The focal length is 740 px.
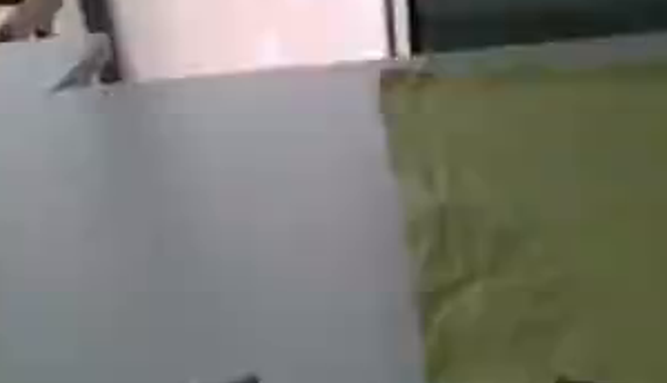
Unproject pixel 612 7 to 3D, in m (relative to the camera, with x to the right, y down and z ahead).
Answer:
(0.562, -0.368, 1.459)

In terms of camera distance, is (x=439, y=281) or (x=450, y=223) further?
(x=450, y=223)

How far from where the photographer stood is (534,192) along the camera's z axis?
0.395 m

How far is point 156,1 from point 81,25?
0.198m

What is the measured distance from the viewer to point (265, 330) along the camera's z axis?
0.313 metres

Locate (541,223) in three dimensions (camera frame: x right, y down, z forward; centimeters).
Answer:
(10.5, 1.6, 36.5)

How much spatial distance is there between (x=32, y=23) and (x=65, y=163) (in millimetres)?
1035

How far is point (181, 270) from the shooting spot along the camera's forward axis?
1.200 feet

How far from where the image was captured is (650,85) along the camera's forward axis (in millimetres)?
522

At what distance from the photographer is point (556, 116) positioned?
49.1 centimetres

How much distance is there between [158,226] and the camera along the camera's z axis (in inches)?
16.16

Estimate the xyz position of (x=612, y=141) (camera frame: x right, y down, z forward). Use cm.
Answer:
(17.2, -3.1, 44.5)

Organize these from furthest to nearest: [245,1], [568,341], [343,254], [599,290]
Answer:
[245,1] → [343,254] → [599,290] → [568,341]

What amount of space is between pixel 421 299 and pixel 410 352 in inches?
1.22

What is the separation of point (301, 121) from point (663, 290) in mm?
295

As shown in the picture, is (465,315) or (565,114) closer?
(465,315)

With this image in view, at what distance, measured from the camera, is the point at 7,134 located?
1.883 ft

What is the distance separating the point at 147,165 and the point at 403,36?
2.261 feet

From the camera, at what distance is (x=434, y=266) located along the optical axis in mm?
337

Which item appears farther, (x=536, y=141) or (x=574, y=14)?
(x=574, y=14)

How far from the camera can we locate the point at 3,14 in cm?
170.9

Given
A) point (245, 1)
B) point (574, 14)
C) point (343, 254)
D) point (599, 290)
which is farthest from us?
point (245, 1)

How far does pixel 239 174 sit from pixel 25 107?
0.266 meters
